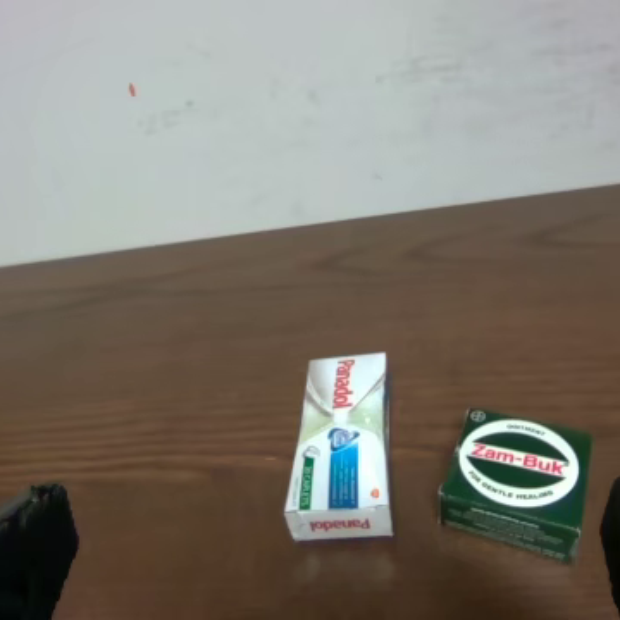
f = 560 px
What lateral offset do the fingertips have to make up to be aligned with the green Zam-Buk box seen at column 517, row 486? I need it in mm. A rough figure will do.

right 91

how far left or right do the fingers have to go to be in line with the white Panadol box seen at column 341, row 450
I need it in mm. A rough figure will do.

right 10

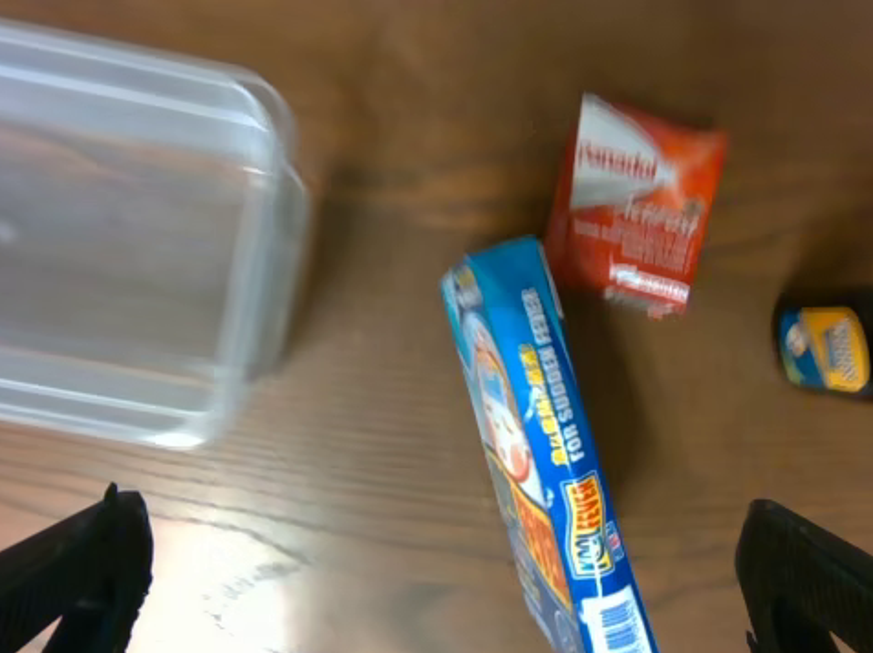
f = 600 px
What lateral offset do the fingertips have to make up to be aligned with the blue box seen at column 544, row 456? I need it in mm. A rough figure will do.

right 33

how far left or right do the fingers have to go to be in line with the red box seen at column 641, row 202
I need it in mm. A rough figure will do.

right 88

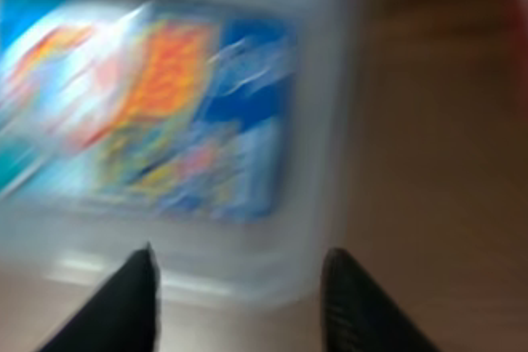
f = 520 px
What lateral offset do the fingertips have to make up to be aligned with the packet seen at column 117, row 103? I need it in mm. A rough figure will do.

left 66

